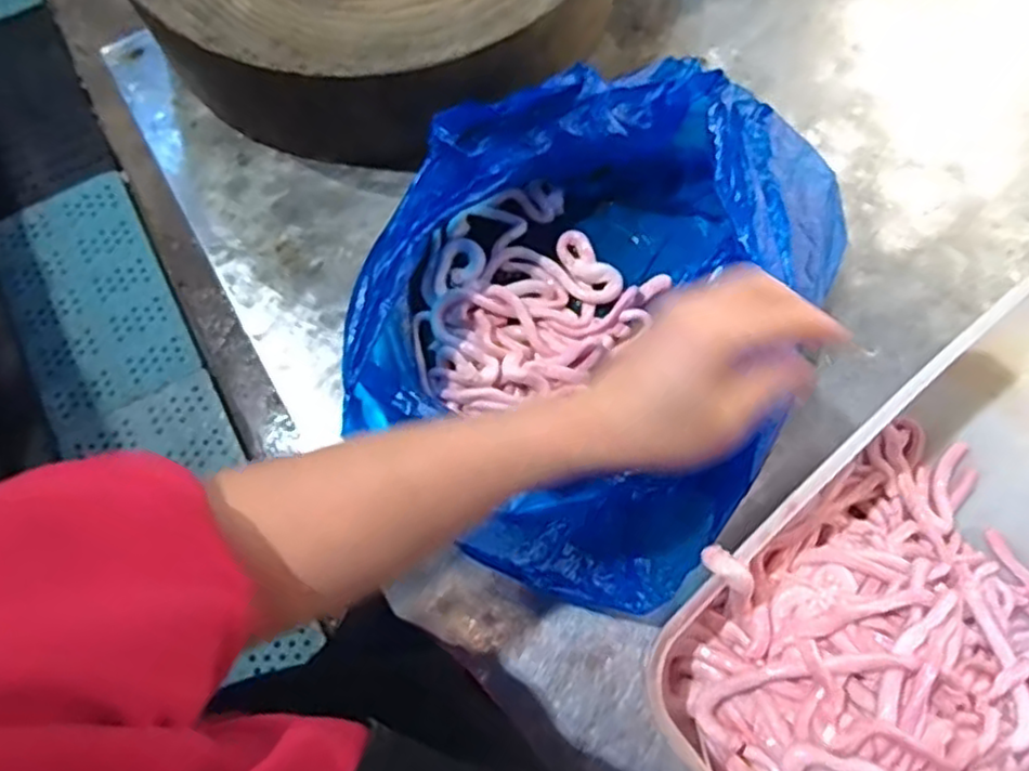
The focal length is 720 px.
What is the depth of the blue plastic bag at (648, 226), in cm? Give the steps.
Edges: (723, 70), (482, 565)
True size ≈ 37.6 cm
Size in pixels = sqrt((723 - 482)^2 + (565 - 70)^2) = 551 px
Distance from the camera = focal length * true size / size in pixels = 720 * 37.6 / 551 = 49.1 cm
